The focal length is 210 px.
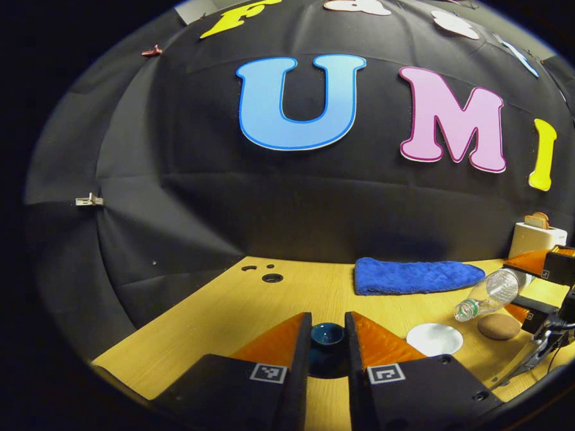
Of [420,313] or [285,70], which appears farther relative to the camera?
[285,70]

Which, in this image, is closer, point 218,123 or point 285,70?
point 285,70

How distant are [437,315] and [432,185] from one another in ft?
1.124

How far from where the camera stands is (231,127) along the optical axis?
1.481 feet

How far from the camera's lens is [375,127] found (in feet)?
1.281

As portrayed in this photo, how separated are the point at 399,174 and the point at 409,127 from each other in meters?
0.135

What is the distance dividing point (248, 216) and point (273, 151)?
0.694ft

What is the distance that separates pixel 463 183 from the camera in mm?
369

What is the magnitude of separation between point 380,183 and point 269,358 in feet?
1.480

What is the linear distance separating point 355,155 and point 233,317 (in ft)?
1.480

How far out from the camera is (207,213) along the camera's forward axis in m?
0.562

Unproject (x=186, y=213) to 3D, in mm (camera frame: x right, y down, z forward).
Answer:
(-306, -8, 560)

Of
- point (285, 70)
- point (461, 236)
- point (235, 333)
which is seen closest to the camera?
point (235, 333)

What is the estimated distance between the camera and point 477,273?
30.8 centimetres

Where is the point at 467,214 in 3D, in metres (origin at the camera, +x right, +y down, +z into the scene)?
(0.481, -0.005, 0.390)

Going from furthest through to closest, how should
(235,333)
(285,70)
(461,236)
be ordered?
1. (461,236)
2. (285,70)
3. (235,333)

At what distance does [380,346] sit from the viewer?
80mm

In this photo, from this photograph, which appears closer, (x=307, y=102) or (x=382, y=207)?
(x=307, y=102)

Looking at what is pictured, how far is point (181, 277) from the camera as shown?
546mm

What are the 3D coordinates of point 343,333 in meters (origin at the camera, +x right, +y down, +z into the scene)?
(0.033, 0.091, 0.111)

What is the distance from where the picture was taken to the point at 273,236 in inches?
22.67

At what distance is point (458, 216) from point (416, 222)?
13.2 cm

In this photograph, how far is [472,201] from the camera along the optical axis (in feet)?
1.232
